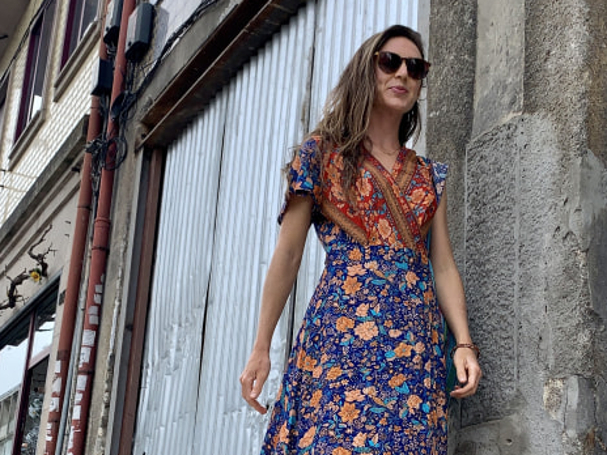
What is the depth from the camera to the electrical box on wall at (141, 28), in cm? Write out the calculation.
Opposite edges: (143, 1), (136, 61)
Real size parallel to the image plane ≈ 40.5 cm
Size in the image = sqrt((143 - 136)^2 + (61 - 1)^2) = 60 px
Focal length ≈ 1010 px
Depth = focal length * real size / size in the image = 1010 * 40.5 / 60 = 681.8 cm
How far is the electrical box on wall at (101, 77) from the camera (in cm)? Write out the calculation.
Opposite edges: (107, 58), (100, 96)
Real size parallel to the image plane ≈ 26.7 cm
Size in the image = sqrt((107 - 100)^2 + (96 - 58)^2) = 39 px
Depth = focal length * real size / size in the image = 1010 * 26.7 / 39 = 691.5 cm
